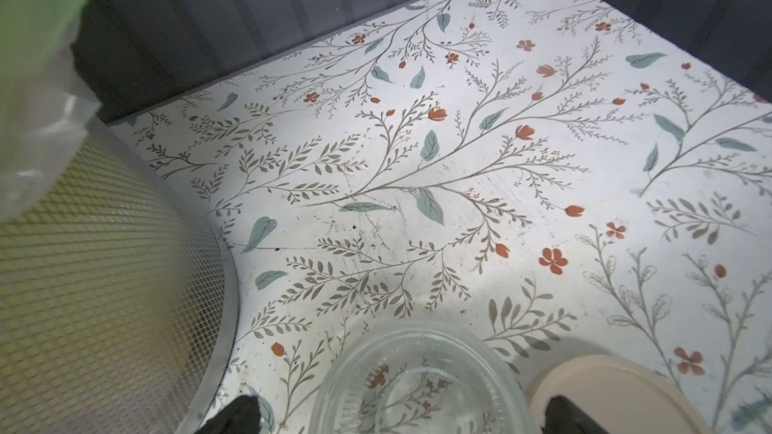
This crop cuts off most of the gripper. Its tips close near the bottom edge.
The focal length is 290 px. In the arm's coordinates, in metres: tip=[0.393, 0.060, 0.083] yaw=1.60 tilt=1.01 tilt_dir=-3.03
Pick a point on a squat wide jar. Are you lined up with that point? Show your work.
Squat wide jar: at (420, 419)
Where the gripper would land, going straight down: (423, 421)
Offset right in the image ≈ -0.002 m
Offset up in the image ≈ 0.000 m
Image right, in the arm's axes = (cos(yaw), sin(yaw)) = (cos(1.60), sin(1.60)) = (-0.029, 1.000)
Image up, in the arm's axes = (-sin(yaw), cos(yaw)) = (-1.000, -0.029)
Move = offset right × image right + offset up × image up = -0.002 × (-0.029, 1.000) + 0.000 × (-1.000, -0.029) = (0.000, -0.002) m
New position = tip + move = (0.393, 0.060) + (0.000, -0.002) = (0.393, 0.058) m
Distance to move = √(0.000² + (-0.002)²) = 0.002 m
Lined up (within 0.02 m)? 0.002 < 0.02, so yes
